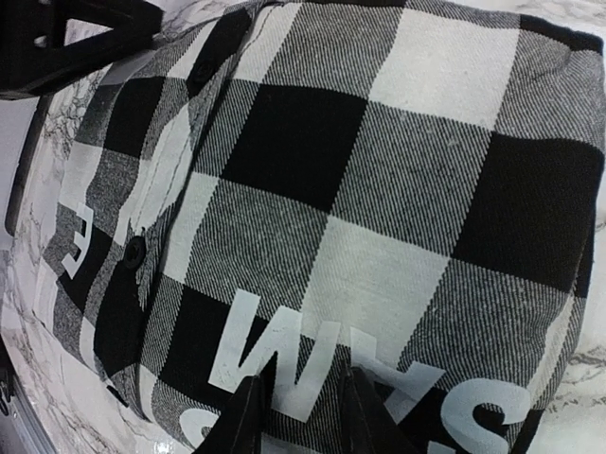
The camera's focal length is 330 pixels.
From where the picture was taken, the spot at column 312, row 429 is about 3.4 inches away.
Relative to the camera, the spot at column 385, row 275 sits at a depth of 3.4 inches.
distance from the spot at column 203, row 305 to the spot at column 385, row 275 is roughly 2.9 inches
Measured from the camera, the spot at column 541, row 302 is 2.6 inches away.
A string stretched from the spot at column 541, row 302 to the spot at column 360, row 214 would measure 2.2 inches.
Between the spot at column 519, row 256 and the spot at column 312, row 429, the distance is 3.1 inches.
